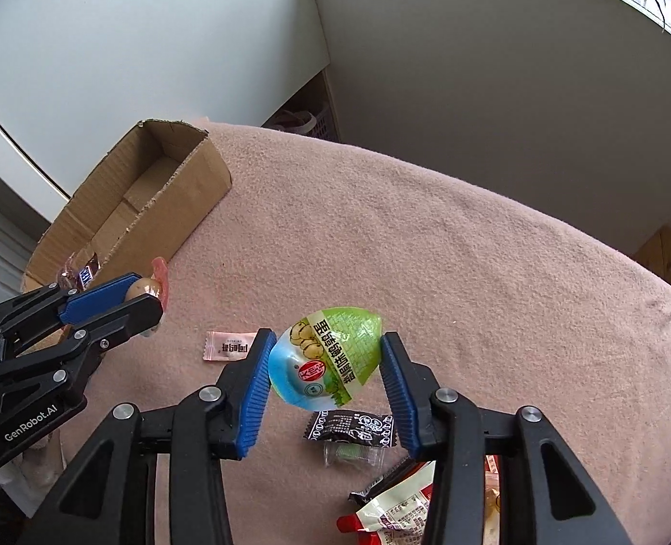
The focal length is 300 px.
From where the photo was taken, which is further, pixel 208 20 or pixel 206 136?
pixel 208 20

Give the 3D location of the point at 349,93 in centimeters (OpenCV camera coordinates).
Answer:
(3.9, -45.5, 66.0)

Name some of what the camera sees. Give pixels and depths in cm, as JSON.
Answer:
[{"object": "black sachet", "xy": [352, 429], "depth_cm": 14.7}, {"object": "small pink sachet", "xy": [226, 346], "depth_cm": 19.4}]

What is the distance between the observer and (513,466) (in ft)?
0.19

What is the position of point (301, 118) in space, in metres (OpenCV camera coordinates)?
(-0.083, -0.391, 0.679)

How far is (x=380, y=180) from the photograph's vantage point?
0.777 feet

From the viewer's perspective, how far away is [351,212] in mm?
228

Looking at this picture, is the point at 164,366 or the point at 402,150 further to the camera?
the point at 402,150

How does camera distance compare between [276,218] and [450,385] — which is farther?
[276,218]

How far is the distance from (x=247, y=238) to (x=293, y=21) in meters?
0.52

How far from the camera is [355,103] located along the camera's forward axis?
68.2cm

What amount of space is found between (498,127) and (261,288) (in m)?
0.61

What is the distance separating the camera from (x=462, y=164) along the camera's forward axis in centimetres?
67.8

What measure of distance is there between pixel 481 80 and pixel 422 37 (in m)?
0.15

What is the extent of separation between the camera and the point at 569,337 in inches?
6.11

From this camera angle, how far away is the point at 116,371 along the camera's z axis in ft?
0.65

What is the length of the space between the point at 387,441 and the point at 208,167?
0.24 metres

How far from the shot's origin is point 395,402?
91 millimetres
